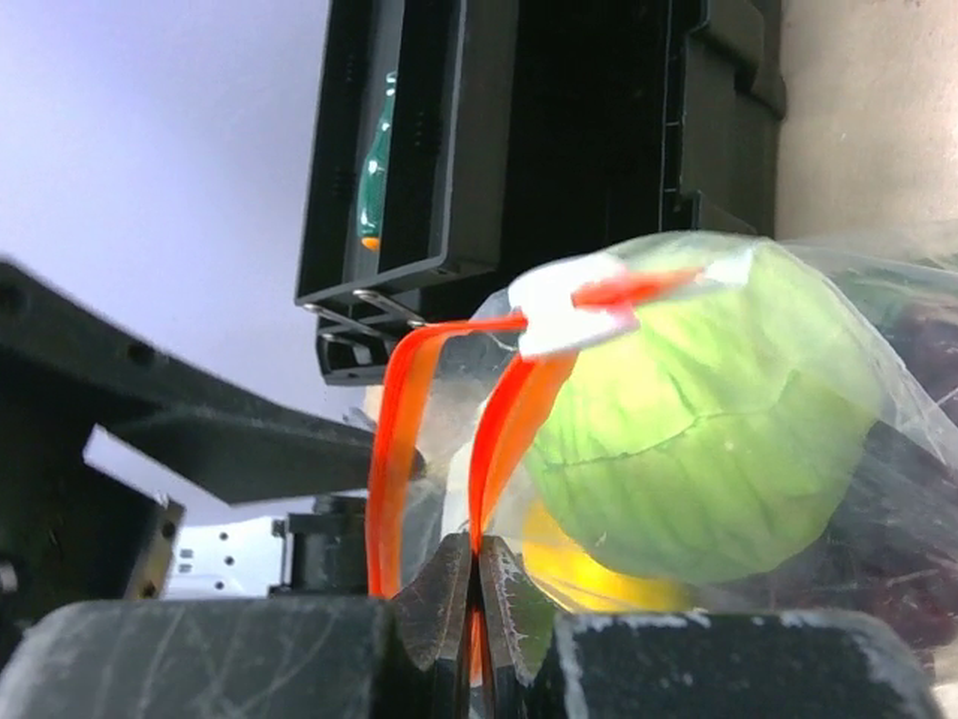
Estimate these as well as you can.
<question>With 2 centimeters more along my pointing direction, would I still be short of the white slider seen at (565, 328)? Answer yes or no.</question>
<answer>yes</answer>
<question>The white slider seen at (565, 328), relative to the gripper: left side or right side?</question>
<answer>right</answer>
